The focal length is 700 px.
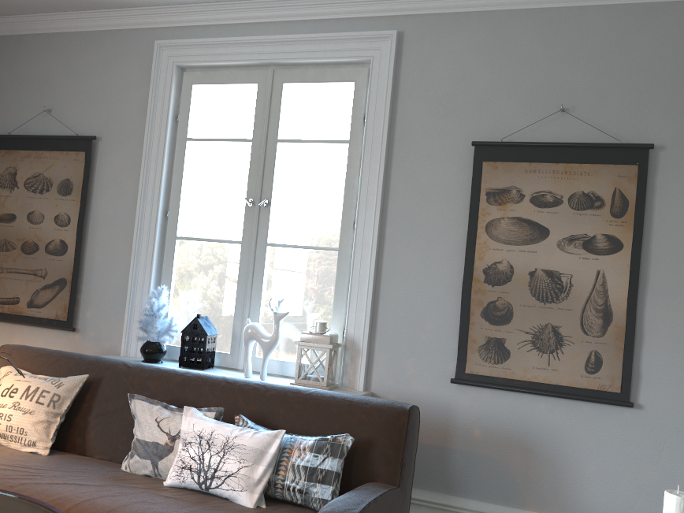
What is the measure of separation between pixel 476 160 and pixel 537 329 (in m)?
0.83

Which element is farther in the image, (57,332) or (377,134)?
(57,332)

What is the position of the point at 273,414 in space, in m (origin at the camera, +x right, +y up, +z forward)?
(-0.29, -0.65, 2.90)

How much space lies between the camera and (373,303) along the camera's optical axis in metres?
3.43

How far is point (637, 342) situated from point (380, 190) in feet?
4.48

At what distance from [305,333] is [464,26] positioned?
167cm

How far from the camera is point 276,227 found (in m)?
3.71

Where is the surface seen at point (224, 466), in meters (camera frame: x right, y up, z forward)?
(-0.44, -0.78, 2.58)

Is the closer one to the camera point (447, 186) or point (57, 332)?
point (447, 186)

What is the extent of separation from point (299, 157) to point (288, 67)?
0.50 metres

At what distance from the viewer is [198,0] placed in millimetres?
3805

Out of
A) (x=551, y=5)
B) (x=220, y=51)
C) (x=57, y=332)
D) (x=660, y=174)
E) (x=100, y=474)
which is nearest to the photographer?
(x=100, y=474)

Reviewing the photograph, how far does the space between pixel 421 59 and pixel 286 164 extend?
2.89 feet

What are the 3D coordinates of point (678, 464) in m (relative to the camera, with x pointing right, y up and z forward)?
(1.41, -0.87, 2.89)

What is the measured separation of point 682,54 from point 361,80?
1496 millimetres

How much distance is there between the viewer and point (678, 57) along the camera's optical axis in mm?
3022

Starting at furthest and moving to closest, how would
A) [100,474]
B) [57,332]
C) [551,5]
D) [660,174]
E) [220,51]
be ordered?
[57,332]
[220,51]
[551,5]
[660,174]
[100,474]

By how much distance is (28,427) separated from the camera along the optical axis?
3.04 metres

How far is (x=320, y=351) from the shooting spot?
11.0 ft

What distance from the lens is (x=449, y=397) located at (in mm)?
3259

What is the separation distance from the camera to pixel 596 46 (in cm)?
315

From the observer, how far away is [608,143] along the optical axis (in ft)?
10.0

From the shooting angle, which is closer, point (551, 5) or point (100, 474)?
point (100, 474)
